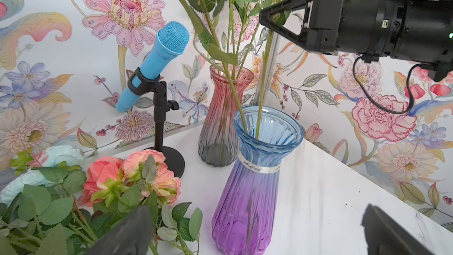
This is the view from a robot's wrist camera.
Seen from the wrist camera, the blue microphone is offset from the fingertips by 135 millimeters left.
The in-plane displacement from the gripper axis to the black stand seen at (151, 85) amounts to 197 millimeters left and 79 millimeters down.
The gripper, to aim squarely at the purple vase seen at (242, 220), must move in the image down.
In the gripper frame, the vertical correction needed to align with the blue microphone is 9 millimeters up.
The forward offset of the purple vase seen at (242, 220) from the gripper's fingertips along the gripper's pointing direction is 151 millimeters.
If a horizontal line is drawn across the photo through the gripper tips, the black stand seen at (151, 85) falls above it.
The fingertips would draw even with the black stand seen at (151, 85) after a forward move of 308 millimeters.
